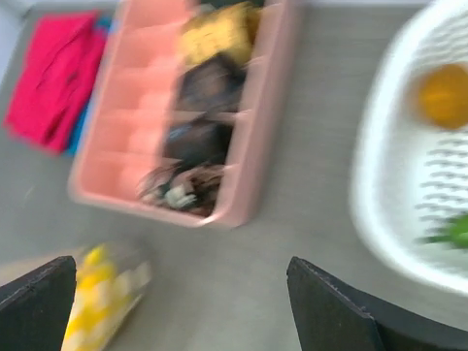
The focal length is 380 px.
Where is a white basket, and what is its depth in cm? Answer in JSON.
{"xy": [421, 175], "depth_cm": 36.0}
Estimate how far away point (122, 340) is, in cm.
51.7
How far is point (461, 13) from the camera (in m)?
0.303
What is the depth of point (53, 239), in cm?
63.3
